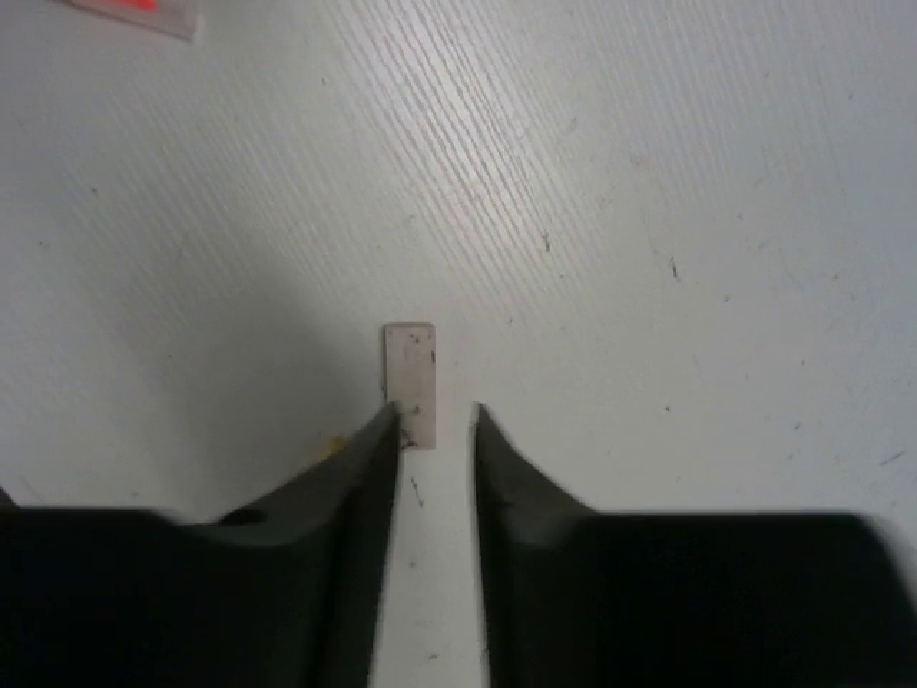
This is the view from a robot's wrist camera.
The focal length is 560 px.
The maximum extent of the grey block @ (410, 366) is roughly 5 cm.
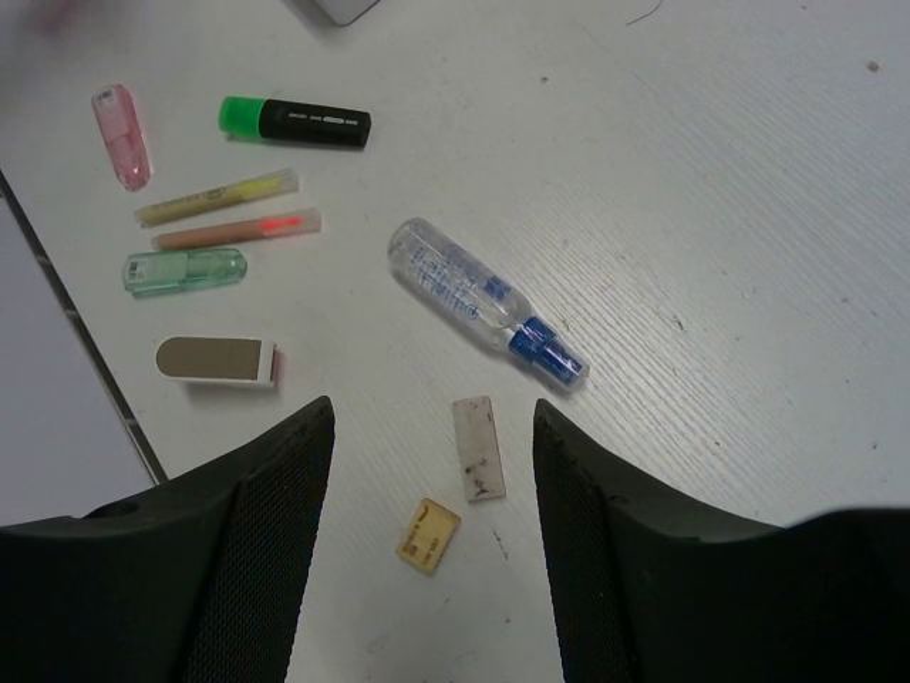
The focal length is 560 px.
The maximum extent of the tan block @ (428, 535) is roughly 3 cm.
